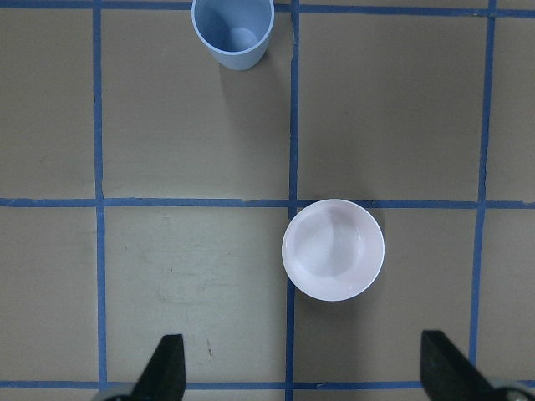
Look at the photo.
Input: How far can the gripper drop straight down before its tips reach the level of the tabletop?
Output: The drop is 328 millimetres.
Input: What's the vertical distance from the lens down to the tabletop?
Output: It's 483 millimetres up.
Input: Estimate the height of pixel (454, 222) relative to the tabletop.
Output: Its height is 0 millimetres.
